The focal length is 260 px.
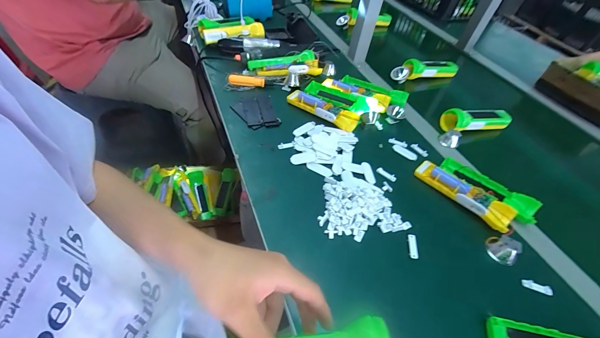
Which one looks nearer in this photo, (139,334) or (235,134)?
(139,334)

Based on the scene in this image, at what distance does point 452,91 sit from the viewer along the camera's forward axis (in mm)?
1056

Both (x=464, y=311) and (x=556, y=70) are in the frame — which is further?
(x=556, y=70)

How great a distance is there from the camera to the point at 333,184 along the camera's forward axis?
456mm

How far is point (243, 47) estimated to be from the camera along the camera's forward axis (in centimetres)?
70.5

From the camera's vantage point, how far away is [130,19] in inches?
35.74

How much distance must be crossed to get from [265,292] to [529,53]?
148.9 centimetres

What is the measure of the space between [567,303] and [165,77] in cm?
113.5

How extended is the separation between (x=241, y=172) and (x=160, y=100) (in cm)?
63.7

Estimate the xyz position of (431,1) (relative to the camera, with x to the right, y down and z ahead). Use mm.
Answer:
(611, -780, 1219)

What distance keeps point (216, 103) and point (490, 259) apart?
1.914 ft

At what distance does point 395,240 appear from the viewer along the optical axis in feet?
1.341

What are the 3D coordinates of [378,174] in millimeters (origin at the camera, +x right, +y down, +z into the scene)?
(147, 10, 492)

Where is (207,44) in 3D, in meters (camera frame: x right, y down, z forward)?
(-0.253, -0.341, 0.720)

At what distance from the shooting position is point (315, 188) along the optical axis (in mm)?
455

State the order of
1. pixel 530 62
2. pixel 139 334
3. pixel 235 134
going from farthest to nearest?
1. pixel 530 62
2. pixel 235 134
3. pixel 139 334

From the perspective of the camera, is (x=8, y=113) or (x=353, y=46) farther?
(x=353, y=46)

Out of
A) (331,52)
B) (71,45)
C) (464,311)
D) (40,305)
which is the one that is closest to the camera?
(40,305)

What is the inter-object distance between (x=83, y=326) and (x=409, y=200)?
1.449 ft

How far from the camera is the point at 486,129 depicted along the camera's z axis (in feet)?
2.111

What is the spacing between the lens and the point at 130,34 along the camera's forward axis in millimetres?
905

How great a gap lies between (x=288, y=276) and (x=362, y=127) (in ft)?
1.389

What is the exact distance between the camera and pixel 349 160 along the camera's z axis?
0.500 metres
